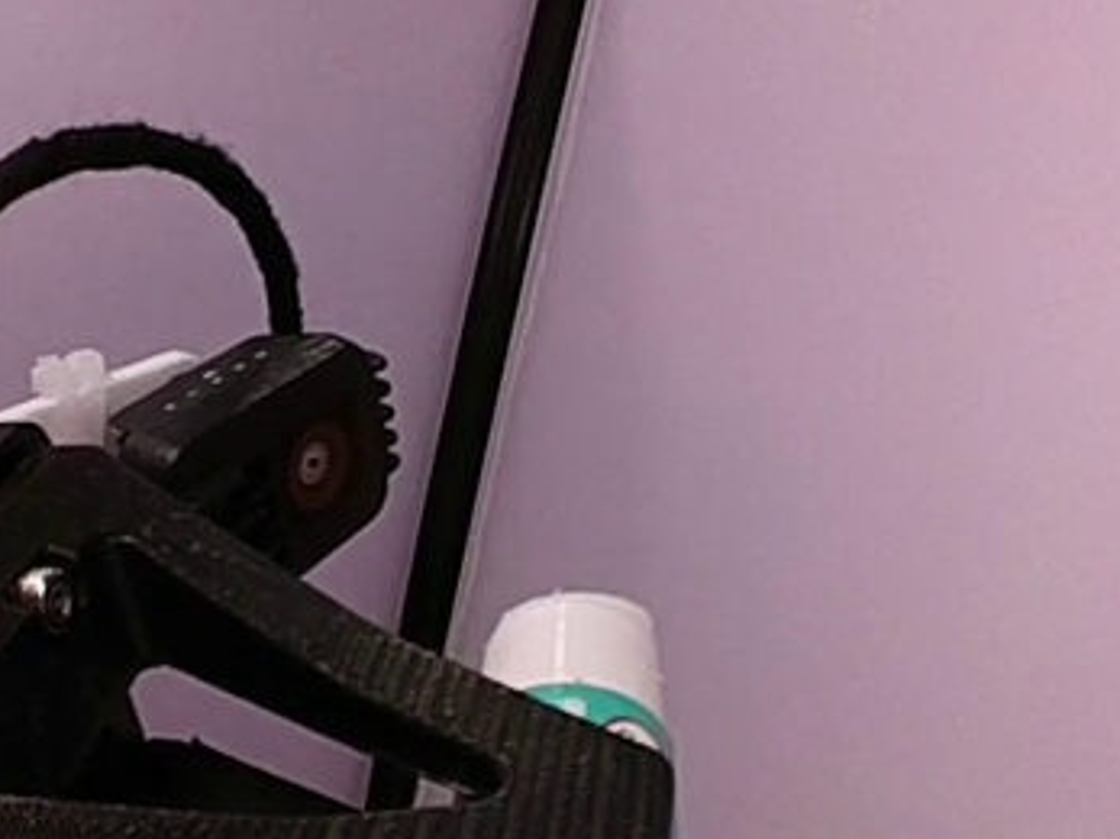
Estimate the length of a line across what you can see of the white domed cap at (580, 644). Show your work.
Real size ≈ 1.9 cm
Edge pixels: (500, 628), (658, 661)
Apparent size = √((658 − 500)² + (661 − 628)²) = 161 px
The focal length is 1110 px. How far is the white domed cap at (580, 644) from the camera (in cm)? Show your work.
Distance from the camera = focal length × real size / apparent size = 1110 × 1.9 / 161 = 13.1 cm
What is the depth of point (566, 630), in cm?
12.2
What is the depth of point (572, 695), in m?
0.113
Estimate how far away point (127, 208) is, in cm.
64.2
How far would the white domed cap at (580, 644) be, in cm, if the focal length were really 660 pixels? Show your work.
Distance from the camera = focal length × real size / apparent size = 660 × 1.9 / 161 = 7.8 cm
